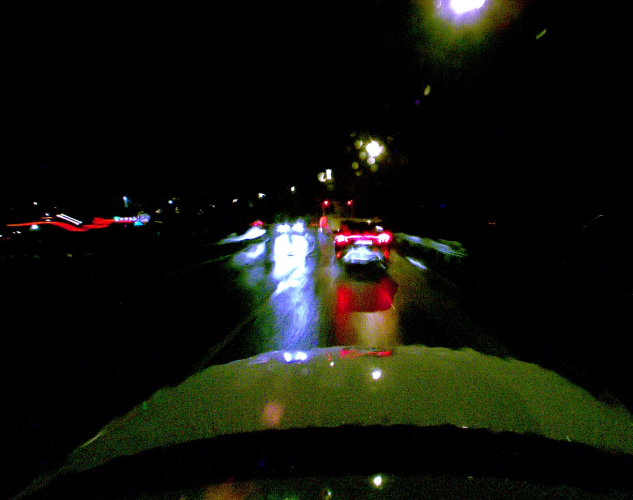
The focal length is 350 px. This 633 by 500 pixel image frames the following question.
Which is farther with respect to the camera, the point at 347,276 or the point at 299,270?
the point at 299,270

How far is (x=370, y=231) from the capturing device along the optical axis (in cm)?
964

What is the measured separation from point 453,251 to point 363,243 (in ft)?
8.15

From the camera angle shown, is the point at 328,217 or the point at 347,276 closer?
the point at 347,276

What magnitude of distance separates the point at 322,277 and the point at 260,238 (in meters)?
17.8

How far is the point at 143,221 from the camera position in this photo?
29431 mm

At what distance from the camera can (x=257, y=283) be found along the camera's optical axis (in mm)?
8616

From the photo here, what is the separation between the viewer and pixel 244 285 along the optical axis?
859 cm

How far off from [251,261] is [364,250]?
5.26 meters

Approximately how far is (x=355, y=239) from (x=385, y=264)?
109cm

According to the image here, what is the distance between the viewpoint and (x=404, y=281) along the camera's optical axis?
821cm

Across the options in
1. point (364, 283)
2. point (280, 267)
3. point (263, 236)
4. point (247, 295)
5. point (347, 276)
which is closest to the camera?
point (247, 295)

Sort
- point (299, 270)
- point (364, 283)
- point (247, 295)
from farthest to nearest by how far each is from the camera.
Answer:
point (299, 270)
point (364, 283)
point (247, 295)

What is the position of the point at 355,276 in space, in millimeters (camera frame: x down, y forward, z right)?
(677, 8929, 1003)

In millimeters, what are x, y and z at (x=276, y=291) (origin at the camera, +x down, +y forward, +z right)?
(850, 7634, -829)

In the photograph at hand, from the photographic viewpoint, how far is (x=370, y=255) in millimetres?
9544

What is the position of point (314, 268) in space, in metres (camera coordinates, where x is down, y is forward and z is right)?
(0.54, 10.83, -0.07)

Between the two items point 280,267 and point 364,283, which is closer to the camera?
point 364,283

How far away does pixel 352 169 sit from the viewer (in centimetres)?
3958

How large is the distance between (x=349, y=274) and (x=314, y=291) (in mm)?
2342

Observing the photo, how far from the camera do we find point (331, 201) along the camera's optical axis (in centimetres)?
2706

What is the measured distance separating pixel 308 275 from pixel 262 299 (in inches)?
115

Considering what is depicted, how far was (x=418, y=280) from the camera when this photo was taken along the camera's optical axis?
831 centimetres
